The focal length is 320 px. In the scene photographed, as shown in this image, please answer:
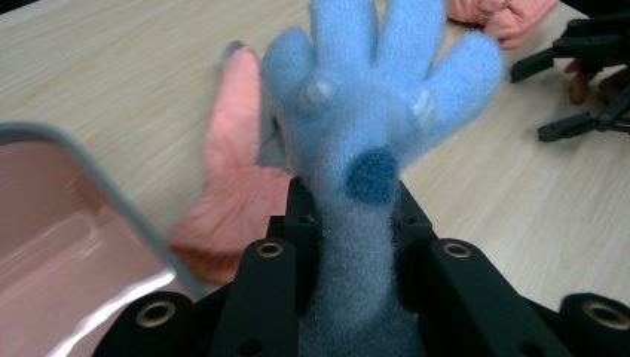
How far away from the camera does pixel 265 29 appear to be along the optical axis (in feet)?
1.14

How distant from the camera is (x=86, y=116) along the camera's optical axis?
27.4 centimetres

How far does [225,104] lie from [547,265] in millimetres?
278

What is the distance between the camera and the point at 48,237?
8.66 inches

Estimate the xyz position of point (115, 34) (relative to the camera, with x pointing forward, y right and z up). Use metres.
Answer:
(0.320, -0.200, 0.144)

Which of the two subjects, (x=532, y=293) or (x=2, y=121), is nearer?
(x=532, y=293)

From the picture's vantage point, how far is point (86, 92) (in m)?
0.28

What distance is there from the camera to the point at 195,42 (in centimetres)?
32.7

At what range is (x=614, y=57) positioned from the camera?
11.43 inches

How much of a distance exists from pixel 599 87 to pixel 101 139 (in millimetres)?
484

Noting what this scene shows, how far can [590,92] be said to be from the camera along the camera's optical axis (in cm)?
35.0

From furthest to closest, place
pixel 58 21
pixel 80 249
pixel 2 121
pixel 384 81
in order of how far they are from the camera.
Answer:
1. pixel 58 21
2. pixel 2 121
3. pixel 80 249
4. pixel 384 81

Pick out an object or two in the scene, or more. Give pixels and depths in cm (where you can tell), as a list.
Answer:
- pink glove [238,186]: 20.9 cm
- fluffy light-blue glove [372,110]

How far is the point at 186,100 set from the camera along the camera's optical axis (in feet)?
0.96

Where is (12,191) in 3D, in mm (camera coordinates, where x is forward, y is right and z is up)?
(184, -174, -7)

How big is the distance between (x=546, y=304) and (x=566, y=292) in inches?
0.86

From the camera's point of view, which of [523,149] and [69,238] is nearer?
[69,238]

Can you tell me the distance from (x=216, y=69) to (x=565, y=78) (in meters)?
0.38
